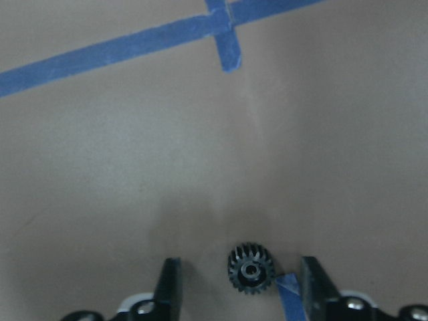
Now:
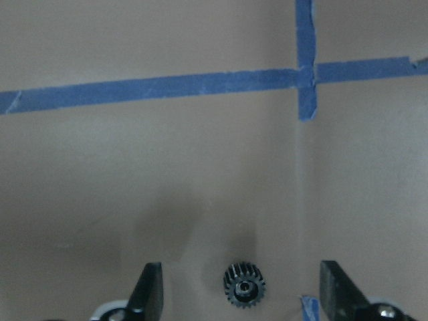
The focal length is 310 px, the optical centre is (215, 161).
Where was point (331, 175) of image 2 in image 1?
[276, 128]
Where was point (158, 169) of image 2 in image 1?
[82, 154]
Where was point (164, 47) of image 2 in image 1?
[57, 22]
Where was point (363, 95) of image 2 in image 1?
[293, 28]
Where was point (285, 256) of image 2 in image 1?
[244, 229]
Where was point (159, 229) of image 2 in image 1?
[98, 219]
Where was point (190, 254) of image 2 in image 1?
[138, 241]
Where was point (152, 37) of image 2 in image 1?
[43, 14]
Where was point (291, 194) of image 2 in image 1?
[235, 157]
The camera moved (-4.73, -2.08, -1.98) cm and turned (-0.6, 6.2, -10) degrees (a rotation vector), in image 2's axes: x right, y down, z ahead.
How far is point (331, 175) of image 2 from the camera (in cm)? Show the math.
Same point in image 1: (276, 128)
Lens distortion: small
Without the rotation = (276, 128) rotated by (0.6, -6.2, 10) degrees = (247, 133)
Parallax in x = 247 - 331 = -84 px
Pixels from centre = 247 - 215 = 32 px
Depth = (focal length * move right - pixels from centre * move ahead) / parallax = (310 * (-4.73) - 32 * (-1.98)) / (-84) = (-1466.3 - (-63.36)) / (-84) = -1402.94 / (-84) = 16.7 cm
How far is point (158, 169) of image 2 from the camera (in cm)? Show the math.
Same point in image 1: (82, 154)
Lens distortion: small
Without the rotation = (82, 154) rotated by (0.6, -6.2, 10) degrees = (44, 123)
Parallax in x = 44 - 158 = -114 px
Pixels from centre = 44 - 215 = -171 px
Depth = (focal length * move right - pixels from centre * move ahead) / parallax = (310 * (-4.73) - (-171) * (-1.98)) / (-114) = (-1466.3 - 338.58) / (-114) = -1804.88 / (-114) = 15.8 cm
